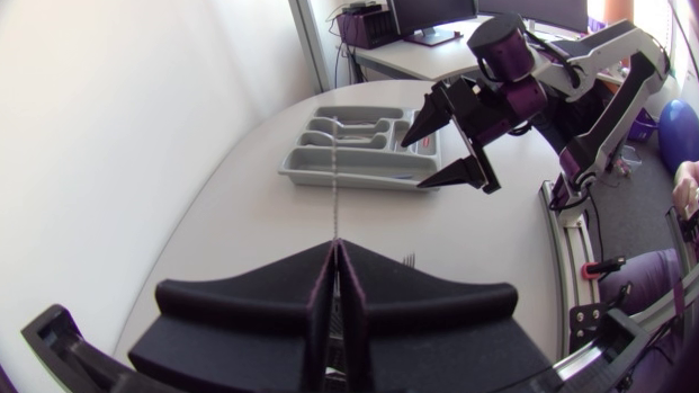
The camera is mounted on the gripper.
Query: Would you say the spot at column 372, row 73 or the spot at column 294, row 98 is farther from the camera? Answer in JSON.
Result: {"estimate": "spot at column 372, row 73"}
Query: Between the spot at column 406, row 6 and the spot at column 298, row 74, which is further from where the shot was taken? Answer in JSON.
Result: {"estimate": "spot at column 298, row 74"}
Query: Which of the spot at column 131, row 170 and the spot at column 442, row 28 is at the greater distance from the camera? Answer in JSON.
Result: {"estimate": "spot at column 442, row 28"}
